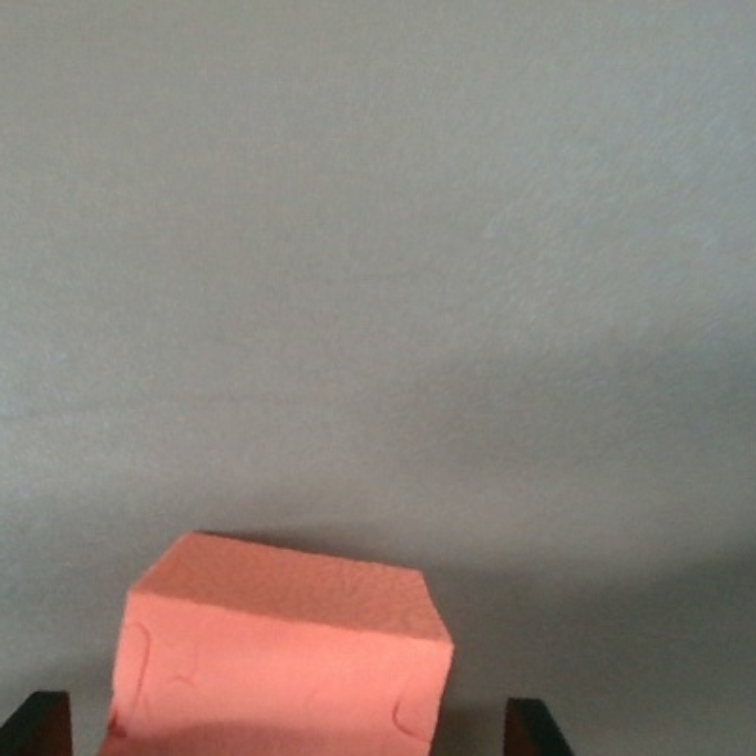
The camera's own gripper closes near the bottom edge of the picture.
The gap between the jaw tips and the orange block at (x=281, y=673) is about 0.048 m.
